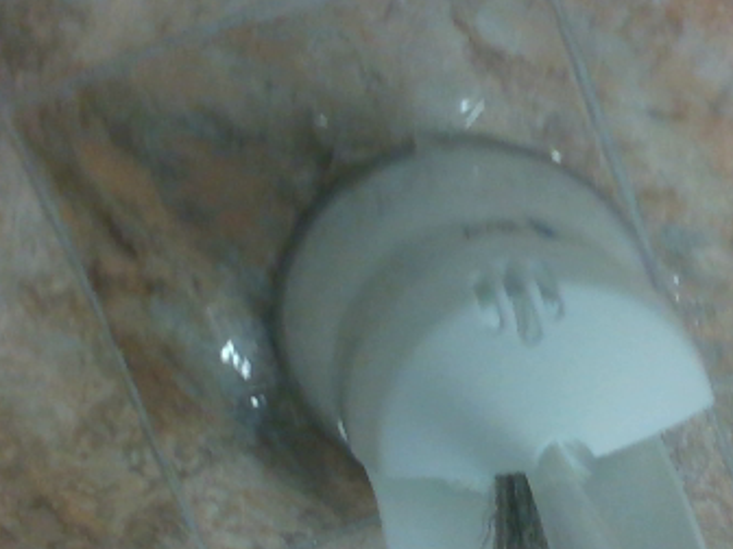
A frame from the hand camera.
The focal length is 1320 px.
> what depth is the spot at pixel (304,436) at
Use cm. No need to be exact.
roughly 49 cm
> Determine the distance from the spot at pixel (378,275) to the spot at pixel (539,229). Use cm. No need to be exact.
roughly 5 cm
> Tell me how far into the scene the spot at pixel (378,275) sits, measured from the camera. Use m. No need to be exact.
roughly 0.39 m
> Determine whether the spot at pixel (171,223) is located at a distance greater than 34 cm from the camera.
yes
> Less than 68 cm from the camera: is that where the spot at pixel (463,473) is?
yes
